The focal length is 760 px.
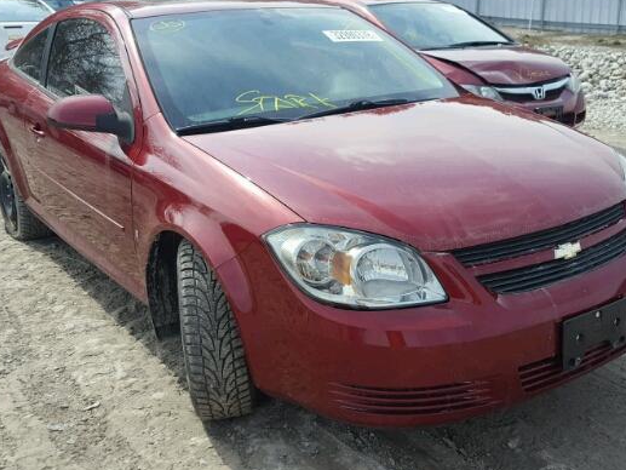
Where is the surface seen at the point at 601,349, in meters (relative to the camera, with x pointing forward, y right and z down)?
(2.54, 0.97, 0.39)

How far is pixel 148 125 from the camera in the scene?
3.08 meters

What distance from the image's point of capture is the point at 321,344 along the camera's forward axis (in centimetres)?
231

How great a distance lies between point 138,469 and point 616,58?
12114 millimetres

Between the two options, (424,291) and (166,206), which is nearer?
(424,291)

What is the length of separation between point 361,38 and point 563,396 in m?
2.01

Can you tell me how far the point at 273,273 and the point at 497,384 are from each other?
2.54 ft

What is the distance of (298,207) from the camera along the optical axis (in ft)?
7.94

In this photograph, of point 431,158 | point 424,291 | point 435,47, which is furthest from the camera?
point 435,47

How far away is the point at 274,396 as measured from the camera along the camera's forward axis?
8.48ft

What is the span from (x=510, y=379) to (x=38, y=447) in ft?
5.69

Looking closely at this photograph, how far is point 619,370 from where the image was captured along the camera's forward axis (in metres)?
3.22

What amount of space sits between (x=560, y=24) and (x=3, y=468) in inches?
735

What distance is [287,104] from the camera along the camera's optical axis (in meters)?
3.25

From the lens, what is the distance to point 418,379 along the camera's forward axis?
2273 mm

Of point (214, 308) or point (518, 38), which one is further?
point (518, 38)

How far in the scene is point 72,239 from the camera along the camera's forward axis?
400cm

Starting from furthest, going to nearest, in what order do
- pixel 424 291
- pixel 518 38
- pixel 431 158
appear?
1. pixel 518 38
2. pixel 431 158
3. pixel 424 291

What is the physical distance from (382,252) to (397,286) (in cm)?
11

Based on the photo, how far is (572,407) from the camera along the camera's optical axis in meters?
2.95

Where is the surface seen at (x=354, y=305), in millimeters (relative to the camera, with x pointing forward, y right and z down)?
(2275, 124, 212)

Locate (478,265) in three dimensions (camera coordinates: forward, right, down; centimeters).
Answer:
(232, 51, 10)

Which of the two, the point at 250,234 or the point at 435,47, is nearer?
the point at 250,234
